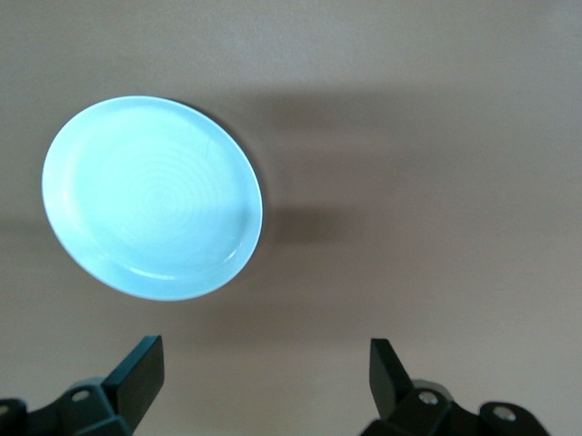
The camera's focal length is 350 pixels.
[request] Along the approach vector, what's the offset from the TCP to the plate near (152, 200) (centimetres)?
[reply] Looks like 15.9 centimetres.
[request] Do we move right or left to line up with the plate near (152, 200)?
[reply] Looks like left.
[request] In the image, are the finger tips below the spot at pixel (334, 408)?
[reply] No.
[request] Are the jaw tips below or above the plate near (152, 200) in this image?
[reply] The jaw tips appear below the plate near (152, 200) in the image.
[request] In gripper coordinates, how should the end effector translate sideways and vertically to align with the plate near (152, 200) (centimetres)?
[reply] Move 11.4 centimetres to the left and 5.9 centimetres up.
